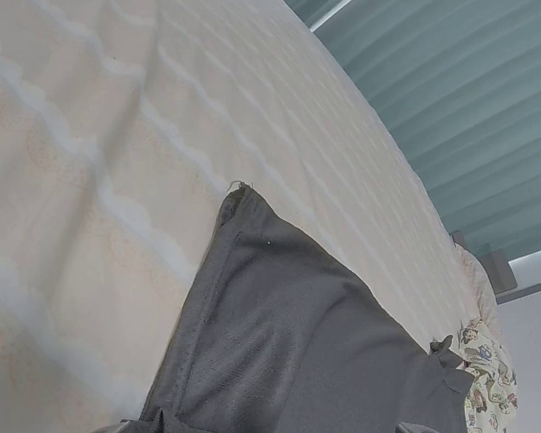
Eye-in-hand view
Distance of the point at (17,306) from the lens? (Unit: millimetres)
87 mm.

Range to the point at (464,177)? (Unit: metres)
1.459 m.

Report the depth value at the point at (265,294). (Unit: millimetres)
187 mm.

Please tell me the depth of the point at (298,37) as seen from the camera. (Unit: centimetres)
78.7 cm.

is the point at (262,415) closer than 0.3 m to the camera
Yep.

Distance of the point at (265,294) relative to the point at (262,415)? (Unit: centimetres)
8.0 cm.

